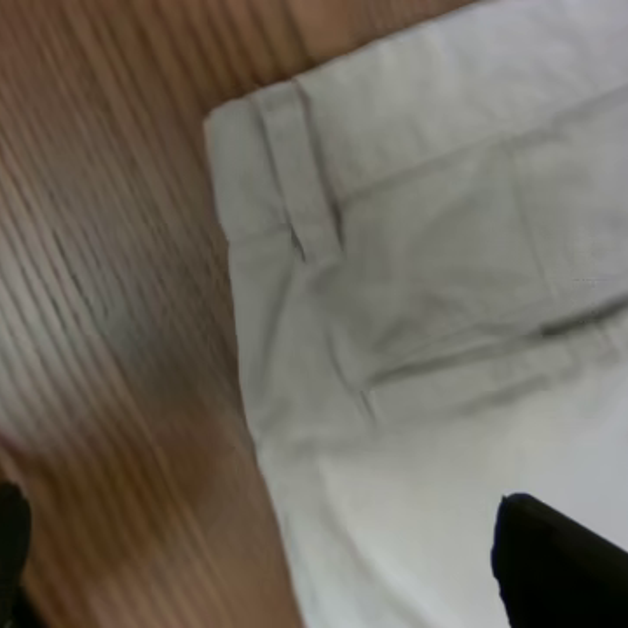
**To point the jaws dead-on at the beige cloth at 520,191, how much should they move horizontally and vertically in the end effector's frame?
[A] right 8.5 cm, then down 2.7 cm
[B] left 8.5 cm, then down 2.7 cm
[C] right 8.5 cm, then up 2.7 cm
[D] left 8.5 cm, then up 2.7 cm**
[C] right 8.5 cm, then up 2.7 cm

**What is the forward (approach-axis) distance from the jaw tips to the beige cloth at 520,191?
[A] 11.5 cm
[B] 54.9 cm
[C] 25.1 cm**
[A] 11.5 cm

